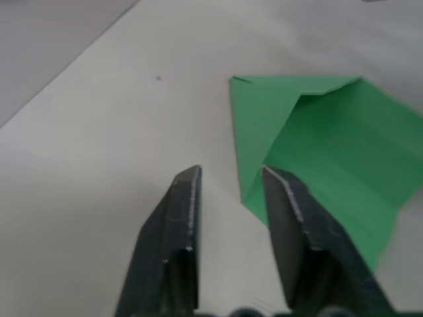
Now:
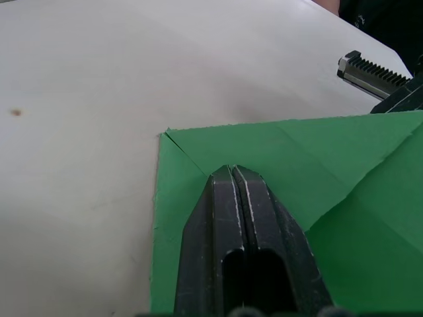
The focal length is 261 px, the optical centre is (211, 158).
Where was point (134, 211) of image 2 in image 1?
[220, 133]
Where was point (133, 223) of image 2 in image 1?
[220, 139]
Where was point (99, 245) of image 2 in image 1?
[205, 151]
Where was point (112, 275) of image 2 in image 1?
[215, 164]
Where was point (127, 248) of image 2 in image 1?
[220, 152]
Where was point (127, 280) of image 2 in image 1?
[222, 166]
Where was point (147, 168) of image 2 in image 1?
[222, 109]
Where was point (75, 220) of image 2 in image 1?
[190, 140]
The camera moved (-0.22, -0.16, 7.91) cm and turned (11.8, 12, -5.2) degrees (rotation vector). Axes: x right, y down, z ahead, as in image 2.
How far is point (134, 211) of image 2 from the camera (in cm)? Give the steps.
Same point in image 1: (220, 133)
Lens distortion: small
Corrected for the turn = (220, 133) rotated by (-11.8, -12, 5.2) degrees = (165, 186)
Parallax in x = 165 - 134 = 31 px
Pixels from centre = 165 - 211 = -46 px
Depth = (focal length × move right - pixels from centre × move ahead) / parallax = (261 × (-0.22) - (-46) × 7.91) / 31 = (-57.42 - (-363.86)) / 31 = 306.44 / 31 = 9.9 cm
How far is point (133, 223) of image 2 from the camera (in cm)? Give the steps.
Same point in image 1: (220, 139)
Lens distortion: small
Corrected for the turn = (220, 139) rotated by (-11.8, -12, 5.2) degrees = (164, 192)
Parallax in x = 164 - 133 = 31 px
Pixels from centre = 164 - 211 = -47 px
Depth = (focal length × move right - pixels from centre × move ahead) / parallax = (261 × (-0.22) - (-47) × 7.91) / 31 = (-57.42 - (-371.77)) / 31 = 314.35 / 31 = 10.1 cm
